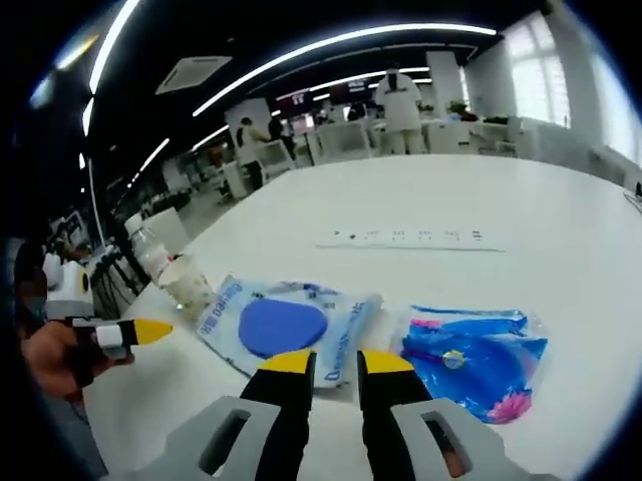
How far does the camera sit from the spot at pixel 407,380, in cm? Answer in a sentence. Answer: Looking through the camera, the spot at pixel 407,380 is about 7.0 centimeters away.
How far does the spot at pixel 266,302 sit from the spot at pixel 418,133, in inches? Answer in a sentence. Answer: The direct distance between the spot at pixel 418,133 and the spot at pixel 266,302 works out to 108.4 inches.
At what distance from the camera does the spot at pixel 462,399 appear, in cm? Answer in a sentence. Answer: The spot at pixel 462,399 is at a depth of 10.8 centimeters.
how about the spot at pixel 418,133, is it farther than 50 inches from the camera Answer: yes
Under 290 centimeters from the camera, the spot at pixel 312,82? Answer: no
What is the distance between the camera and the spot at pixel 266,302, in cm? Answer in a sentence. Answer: Seen from the camera, the spot at pixel 266,302 lies at a depth of 24.7 centimeters.
